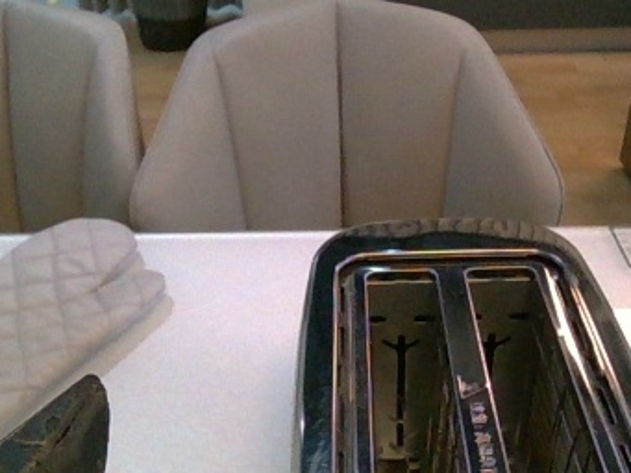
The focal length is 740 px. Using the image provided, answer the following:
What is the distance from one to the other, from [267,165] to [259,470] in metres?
0.459

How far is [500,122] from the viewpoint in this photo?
85.3 cm

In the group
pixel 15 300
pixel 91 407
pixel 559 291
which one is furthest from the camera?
pixel 15 300

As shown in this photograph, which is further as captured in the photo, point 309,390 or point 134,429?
point 134,429

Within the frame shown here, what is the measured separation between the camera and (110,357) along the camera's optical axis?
0.625m

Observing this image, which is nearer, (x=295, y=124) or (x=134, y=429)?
(x=134, y=429)

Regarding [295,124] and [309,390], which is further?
[295,124]

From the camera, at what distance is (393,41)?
892 mm

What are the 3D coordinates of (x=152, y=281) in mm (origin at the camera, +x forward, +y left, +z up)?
(672, 146, -41)

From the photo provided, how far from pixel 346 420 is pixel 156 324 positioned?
38.5 cm

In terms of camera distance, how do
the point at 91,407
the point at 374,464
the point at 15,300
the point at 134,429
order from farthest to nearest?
the point at 15,300 → the point at 134,429 → the point at 374,464 → the point at 91,407

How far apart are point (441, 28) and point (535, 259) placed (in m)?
0.556

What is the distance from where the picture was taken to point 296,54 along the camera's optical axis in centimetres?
89.6

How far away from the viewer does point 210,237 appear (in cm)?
78.7

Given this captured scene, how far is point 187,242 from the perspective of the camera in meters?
0.776

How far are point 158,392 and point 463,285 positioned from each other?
0.303 metres

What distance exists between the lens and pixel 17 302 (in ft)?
2.115

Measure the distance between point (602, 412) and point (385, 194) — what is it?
25.08 inches

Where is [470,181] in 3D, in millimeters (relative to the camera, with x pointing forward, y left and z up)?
(887, -189, 66)

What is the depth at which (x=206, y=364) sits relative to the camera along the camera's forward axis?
2.012 feet

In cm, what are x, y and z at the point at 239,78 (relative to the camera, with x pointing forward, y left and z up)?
(88.0, 8.9, 18.7)

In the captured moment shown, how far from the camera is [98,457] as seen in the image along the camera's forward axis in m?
0.099

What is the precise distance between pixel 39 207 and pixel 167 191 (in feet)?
0.854
